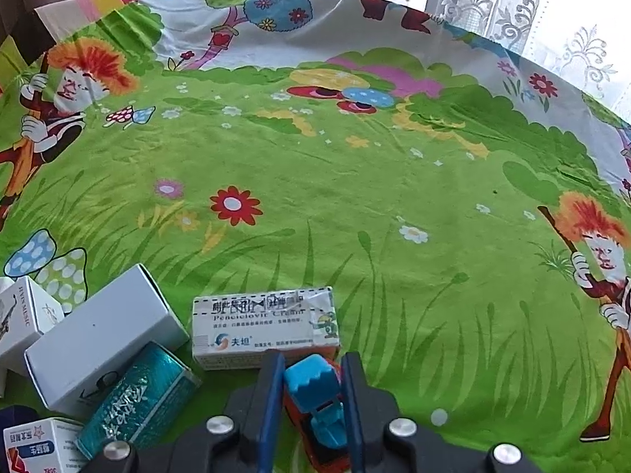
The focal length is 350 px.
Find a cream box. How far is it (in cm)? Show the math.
Location: (264, 330)
Endpoints: (191, 335), (336, 323)
Size in the image = √((336 - 191)² + (335 - 323)²) = 145 px
Real size ≈ 7.2 cm
Depth = focal length · real size / size in the image = 350 · 7.2 / 145 = 17.4 cm
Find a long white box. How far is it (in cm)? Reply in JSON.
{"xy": [105, 336], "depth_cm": 14.0}
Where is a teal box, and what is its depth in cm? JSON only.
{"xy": [137, 409], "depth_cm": 13.3}
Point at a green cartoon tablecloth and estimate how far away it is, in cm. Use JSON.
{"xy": [364, 200], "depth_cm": 24.9}
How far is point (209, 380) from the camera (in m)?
0.174
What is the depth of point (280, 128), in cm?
29.2
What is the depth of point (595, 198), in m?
0.290
